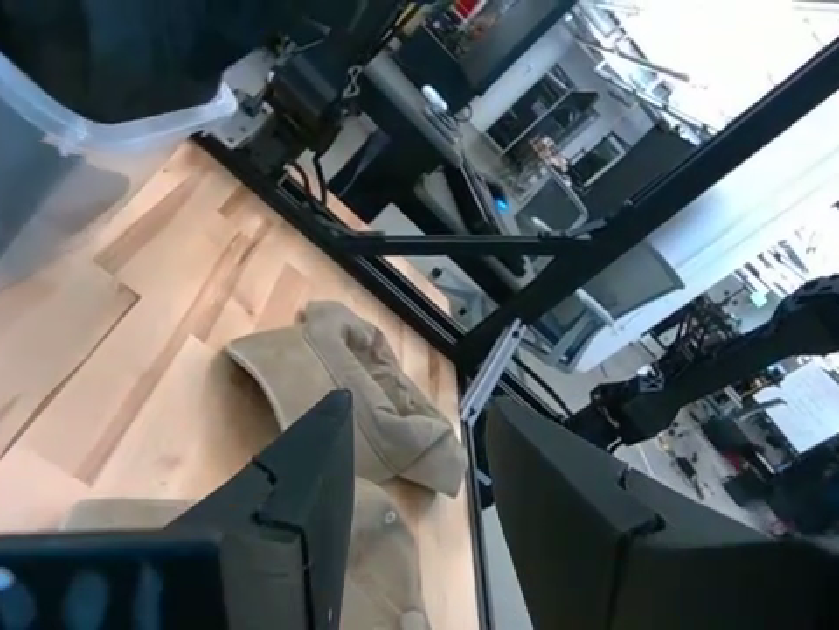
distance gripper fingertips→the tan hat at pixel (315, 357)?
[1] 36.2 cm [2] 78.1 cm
1
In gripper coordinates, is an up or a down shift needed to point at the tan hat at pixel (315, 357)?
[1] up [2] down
2
